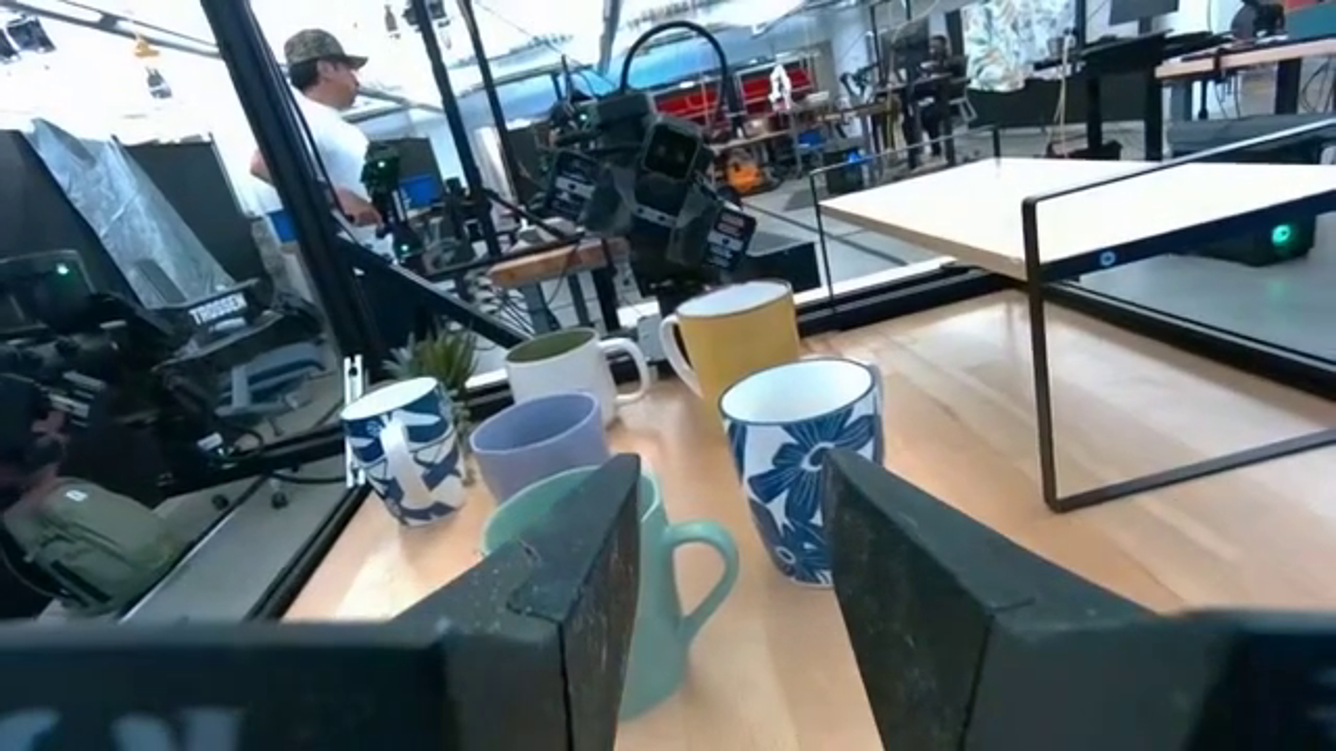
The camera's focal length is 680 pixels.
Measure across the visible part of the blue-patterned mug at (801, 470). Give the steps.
Real span: about 12.8 cm
Edges: (801, 359), (801, 583)
Span in pixels = 583 - 359 = 224 px
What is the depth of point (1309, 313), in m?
2.310
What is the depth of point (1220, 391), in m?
0.462
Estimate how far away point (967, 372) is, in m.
0.588
